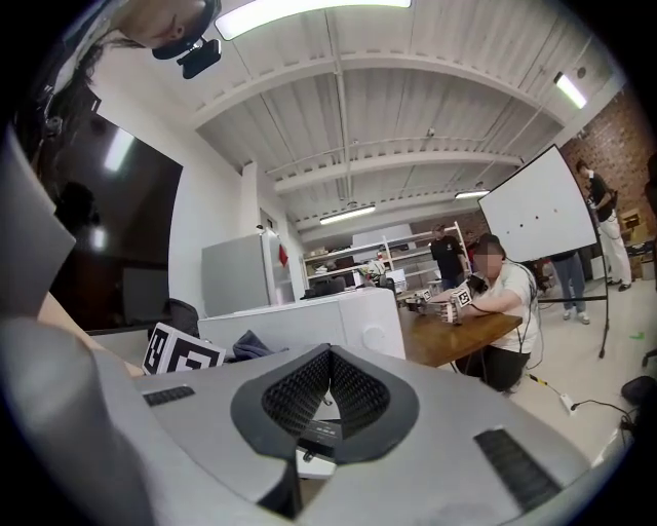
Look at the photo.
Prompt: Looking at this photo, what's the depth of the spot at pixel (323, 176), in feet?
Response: 7.3

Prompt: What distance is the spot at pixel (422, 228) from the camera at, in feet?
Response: 13.0

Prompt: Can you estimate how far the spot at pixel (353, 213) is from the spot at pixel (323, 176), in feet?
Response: 3.3

